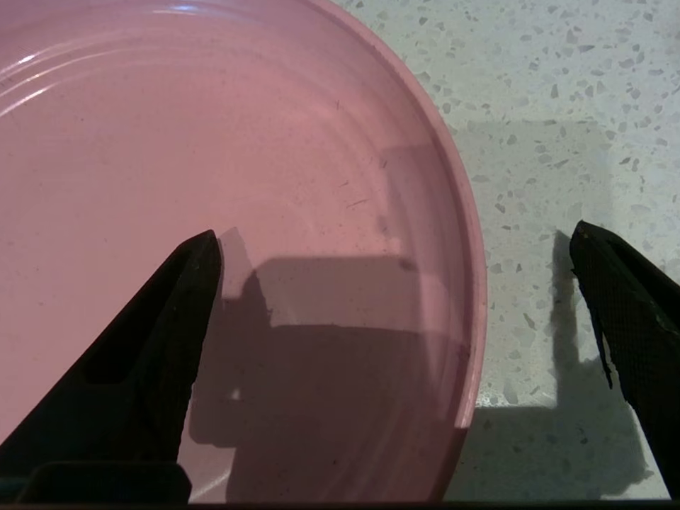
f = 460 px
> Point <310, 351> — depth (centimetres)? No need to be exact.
approximately 13cm
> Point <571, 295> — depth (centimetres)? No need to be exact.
approximately 13cm
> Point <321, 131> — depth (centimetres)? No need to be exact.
approximately 14cm
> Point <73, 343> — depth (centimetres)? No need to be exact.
approximately 14cm
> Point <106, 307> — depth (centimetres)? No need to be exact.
approximately 14cm
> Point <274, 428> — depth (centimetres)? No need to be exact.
approximately 13cm
